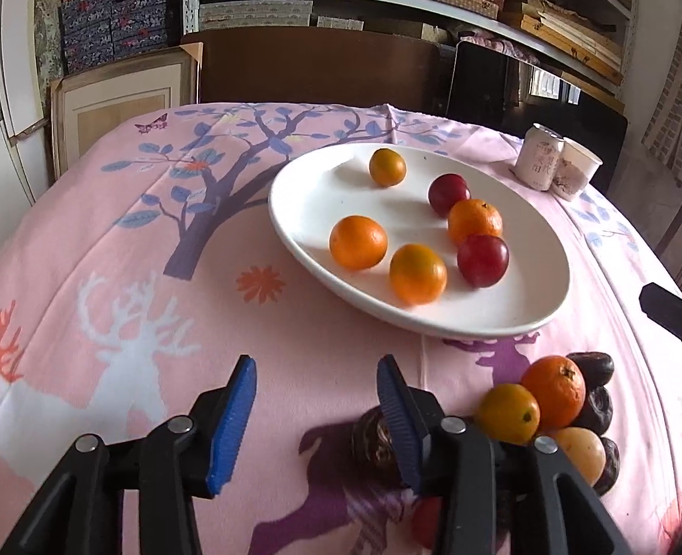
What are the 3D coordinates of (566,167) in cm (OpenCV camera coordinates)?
(34.2, -16.5, 37.9)

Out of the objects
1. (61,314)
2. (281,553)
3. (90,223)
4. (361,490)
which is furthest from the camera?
(90,223)

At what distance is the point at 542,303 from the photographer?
20.4 cm

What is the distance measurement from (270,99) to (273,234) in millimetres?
943

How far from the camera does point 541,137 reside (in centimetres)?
36.4

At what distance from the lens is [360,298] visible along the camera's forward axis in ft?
0.54

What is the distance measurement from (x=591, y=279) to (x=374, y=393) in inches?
11.12

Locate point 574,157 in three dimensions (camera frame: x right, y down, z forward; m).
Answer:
(0.346, -0.176, 0.360)

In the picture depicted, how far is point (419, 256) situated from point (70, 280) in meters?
0.25

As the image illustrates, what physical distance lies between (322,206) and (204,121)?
29.4 centimetres

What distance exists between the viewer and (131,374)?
14.8 centimetres

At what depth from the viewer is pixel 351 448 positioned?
138 mm

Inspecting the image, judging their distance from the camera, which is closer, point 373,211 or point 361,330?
point 361,330

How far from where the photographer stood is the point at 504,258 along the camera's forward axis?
207 mm

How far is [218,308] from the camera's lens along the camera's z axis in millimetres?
191

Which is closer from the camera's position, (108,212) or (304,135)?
(108,212)

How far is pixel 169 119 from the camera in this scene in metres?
0.43

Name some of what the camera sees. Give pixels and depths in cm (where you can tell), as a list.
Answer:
- pale yellow fruit [580, 453]
- paper cup [577, 169]: 36.5 cm
- drink can [537, 157]: 37.8 cm
- white plate [310, 200]: 27.1 cm
